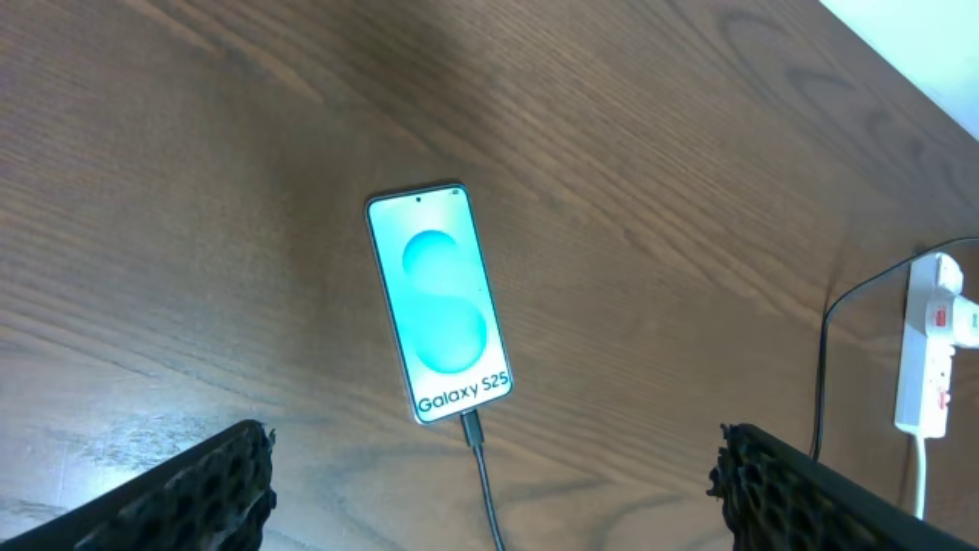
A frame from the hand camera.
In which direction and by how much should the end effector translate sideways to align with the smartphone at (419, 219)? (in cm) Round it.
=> 5 cm left.
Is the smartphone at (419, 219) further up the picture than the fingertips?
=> Yes.
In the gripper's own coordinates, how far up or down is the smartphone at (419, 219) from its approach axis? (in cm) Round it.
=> It's 4 cm down in the gripper's frame.
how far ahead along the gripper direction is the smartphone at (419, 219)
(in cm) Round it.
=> 23 cm in the pointing direction.
